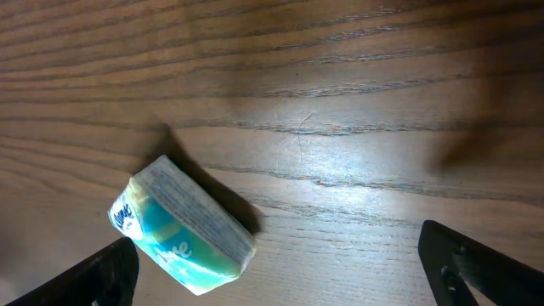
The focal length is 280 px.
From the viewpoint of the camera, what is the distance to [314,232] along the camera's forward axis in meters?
0.14

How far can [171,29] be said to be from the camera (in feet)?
0.38

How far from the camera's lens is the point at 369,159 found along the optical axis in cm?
11.3

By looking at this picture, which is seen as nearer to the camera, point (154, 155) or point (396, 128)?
point (396, 128)

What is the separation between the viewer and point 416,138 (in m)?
0.10

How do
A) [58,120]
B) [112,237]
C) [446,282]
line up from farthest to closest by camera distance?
[112,237], [58,120], [446,282]

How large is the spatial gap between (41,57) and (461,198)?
215mm

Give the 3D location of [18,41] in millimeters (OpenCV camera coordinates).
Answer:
(-136, -60, 149)

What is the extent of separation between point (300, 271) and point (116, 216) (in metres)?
0.11

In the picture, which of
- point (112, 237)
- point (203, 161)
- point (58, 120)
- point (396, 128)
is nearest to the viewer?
point (396, 128)

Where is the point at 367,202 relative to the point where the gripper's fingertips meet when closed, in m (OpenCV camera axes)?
(0.044, -0.012, 0.029)

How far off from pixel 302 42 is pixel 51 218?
0.27 m

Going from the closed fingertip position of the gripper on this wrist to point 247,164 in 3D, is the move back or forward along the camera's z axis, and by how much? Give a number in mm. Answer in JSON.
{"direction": "forward", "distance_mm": 41}

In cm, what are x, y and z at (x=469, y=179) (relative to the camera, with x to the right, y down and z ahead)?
(7.5, 1.1, 10.3)

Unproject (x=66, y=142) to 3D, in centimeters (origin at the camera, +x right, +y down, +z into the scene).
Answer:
(-13.3, -0.6, 17.9)

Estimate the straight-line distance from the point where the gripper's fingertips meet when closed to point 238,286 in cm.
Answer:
11.8

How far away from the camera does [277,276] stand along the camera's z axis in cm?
17.3

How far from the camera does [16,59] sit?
0.16 metres

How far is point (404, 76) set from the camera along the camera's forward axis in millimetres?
93

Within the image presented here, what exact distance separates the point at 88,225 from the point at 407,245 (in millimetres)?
237

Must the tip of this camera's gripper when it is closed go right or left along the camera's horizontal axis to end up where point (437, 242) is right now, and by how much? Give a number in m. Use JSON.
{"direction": "right", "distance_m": 0.051}

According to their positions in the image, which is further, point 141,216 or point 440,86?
point 141,216

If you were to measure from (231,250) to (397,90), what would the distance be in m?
0.11

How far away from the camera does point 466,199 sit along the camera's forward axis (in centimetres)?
10.7

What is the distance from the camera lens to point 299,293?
0.17 metres

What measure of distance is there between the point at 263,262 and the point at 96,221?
14.3cm

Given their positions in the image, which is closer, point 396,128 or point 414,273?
point 396,128
